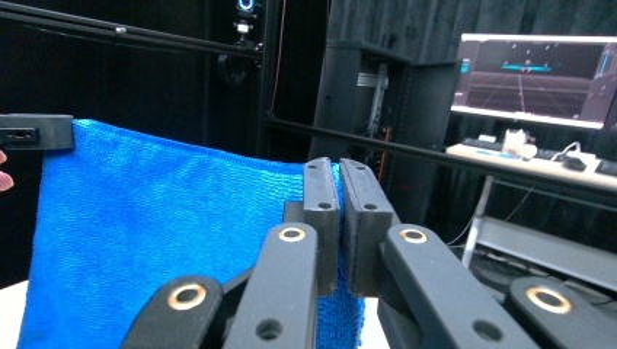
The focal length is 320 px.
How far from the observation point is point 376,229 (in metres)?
0.079

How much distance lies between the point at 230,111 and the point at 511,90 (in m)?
1.283

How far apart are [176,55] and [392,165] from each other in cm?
144.0

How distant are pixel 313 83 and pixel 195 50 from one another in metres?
0.526

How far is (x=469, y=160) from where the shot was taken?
1060mm

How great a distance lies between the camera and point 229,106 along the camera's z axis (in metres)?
1.519

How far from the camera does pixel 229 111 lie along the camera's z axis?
1526 millimetres

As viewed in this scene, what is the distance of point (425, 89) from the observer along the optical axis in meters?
1.728

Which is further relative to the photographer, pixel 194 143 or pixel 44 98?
pixel 194 143

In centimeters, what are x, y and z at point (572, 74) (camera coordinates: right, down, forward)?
(107.7, -40.5, 127.7)

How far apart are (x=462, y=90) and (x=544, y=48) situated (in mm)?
341

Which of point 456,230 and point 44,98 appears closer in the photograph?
point 44,98

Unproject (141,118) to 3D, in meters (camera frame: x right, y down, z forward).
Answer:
(-0.646, -0.217, 1.225)

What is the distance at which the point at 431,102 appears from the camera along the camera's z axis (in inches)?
64.54

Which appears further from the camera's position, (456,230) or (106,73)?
(456,230)

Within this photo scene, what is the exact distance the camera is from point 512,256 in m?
1.864

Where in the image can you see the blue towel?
[160,226]

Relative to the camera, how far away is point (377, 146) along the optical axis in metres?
1.238
